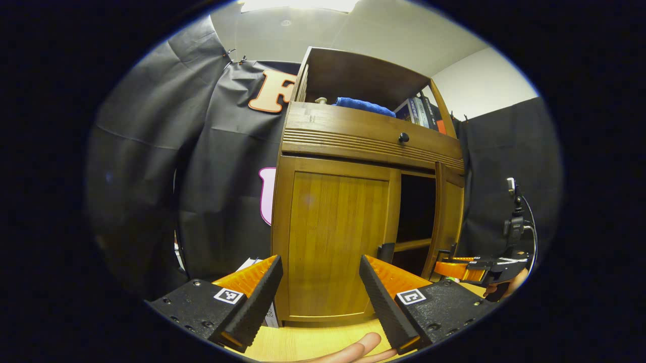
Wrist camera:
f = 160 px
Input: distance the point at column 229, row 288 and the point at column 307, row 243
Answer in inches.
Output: Straight line: 9.1 inches.
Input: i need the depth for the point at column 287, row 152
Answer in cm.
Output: I'd estimate 30.6 centimetres.
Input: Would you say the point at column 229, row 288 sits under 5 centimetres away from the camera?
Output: No
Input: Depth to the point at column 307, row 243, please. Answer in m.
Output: It's about 0.294 metres away.
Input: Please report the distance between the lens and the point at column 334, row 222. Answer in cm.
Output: 30.6 centimetres or so.
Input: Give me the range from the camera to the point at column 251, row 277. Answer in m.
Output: Looks like 0.095 metres.
